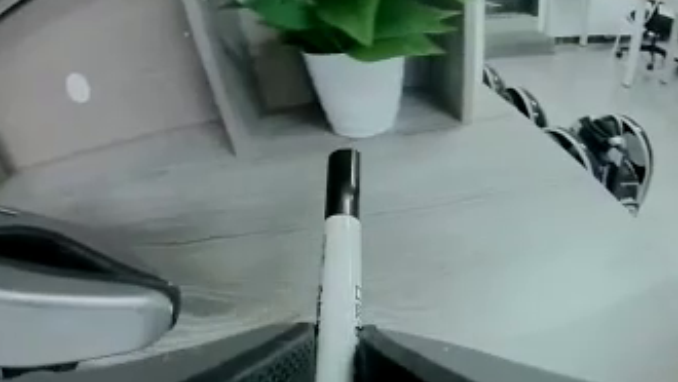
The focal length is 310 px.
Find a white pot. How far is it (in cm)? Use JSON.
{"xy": [356, 93], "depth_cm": 29.3}
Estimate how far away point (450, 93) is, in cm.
33.3
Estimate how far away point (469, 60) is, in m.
0.284
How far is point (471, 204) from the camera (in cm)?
22.3
